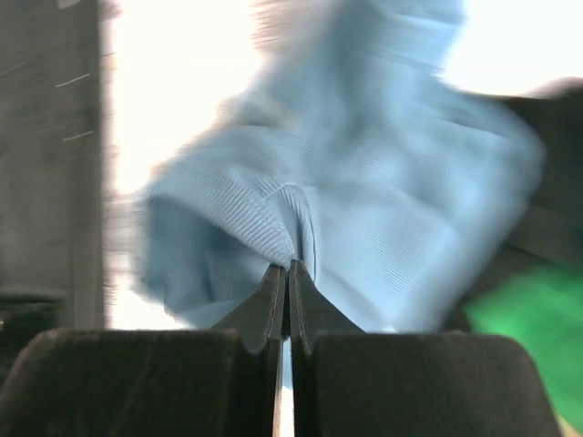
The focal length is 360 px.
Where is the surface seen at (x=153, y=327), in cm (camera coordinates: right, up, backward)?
(-9.7, -7.3, -24.9)

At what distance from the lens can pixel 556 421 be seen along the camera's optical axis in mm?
30

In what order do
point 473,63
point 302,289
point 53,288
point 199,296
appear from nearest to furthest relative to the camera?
1. point 302,289
2. point 199,296
3. point 53,288
4. point 473,63

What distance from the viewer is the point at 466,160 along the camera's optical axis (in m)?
0.269

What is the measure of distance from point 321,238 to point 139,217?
0.117m

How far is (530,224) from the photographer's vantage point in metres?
0.281

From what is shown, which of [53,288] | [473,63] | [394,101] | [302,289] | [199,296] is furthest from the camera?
[473,63]

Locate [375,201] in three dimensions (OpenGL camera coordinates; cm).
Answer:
(5.8, 1.4, -24.6)

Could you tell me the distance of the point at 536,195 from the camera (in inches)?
11.08

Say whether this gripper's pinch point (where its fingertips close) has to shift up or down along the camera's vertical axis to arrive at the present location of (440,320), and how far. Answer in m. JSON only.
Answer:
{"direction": "down", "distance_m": 0.058}

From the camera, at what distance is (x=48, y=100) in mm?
203

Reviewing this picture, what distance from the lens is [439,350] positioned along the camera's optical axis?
0.033 metres

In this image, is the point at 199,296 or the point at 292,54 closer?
the point at 199,296

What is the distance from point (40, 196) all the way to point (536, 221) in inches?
13.78

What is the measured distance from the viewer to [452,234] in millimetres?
268

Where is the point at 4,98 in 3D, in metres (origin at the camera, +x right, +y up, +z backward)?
(-0.160, 0.069, -0.196)

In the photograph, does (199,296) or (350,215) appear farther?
(350,215)

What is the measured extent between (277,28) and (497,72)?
0.188 m

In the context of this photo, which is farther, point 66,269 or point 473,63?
point 473,63

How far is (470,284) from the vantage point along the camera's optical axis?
11.15 inches

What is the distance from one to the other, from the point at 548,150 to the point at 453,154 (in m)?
0.085

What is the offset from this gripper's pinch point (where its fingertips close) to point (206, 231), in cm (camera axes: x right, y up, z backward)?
(-4.4, 1.4, -4.1)

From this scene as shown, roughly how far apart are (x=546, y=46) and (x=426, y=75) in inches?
5.29

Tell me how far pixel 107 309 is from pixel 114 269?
28mm

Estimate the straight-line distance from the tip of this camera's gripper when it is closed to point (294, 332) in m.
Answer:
0.072

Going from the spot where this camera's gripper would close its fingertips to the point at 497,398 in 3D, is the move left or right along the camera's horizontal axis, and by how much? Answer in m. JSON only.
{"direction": "right", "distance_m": 0.019}

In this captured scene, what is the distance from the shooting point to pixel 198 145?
233 millimetres
